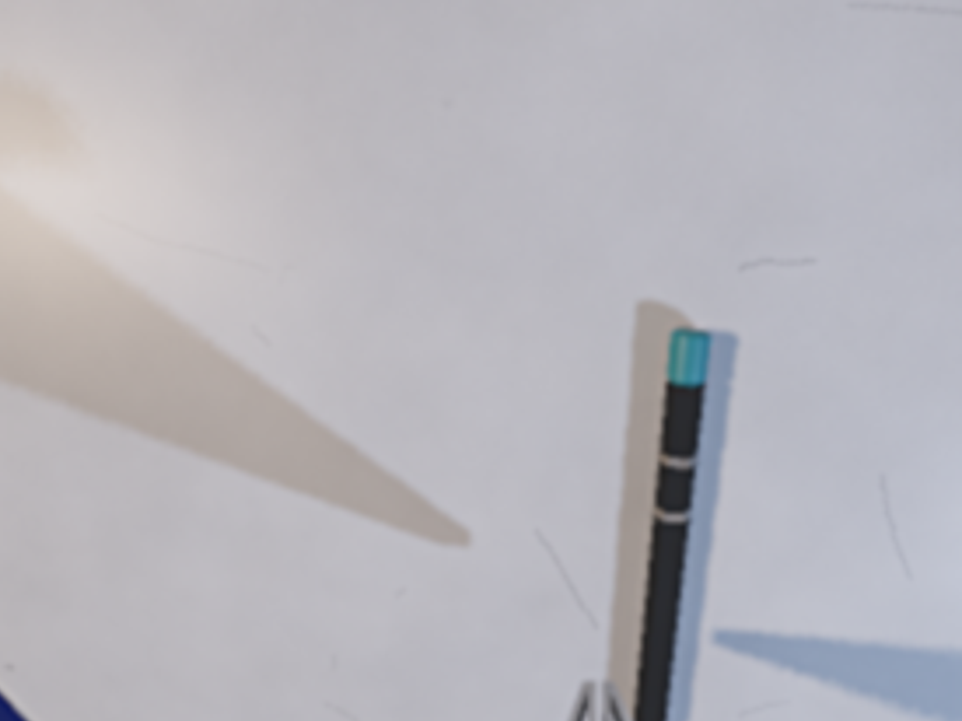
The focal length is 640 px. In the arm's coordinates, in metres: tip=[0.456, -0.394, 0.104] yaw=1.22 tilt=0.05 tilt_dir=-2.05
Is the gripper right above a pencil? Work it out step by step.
Pencil: pixel (669, 530)
Where the gripper would land: (602, 612)
Gap right in the picture: about 0.016 m
Gap up in the picture: about 0.027 m
Picture right, in the arm's axes = (cos(yaw), sin(yaw)) = (cos(1.22), sin(1.22)) = (0.344, 0.939)
Picture up, in the arm's axes = (-sin(yaw), cos(yaw)) = (-0.939, 0.344)
Move = gap right * picture right + gap up * picture up = 0.016 * (0.344, 0.939) + 0.027 * (-0.939, 0.344) = (-0.020, 0.024) m
New position = tip + move = (0.456, -0.394) + (-0.020, 0.024) = (0.436, -0.370) m
Length of the move = sqrt((-0.020)^2 + 0.024^2) = 0.031 m
Lined up (within 0.02 m)? 0.031 >= 0.02, so no
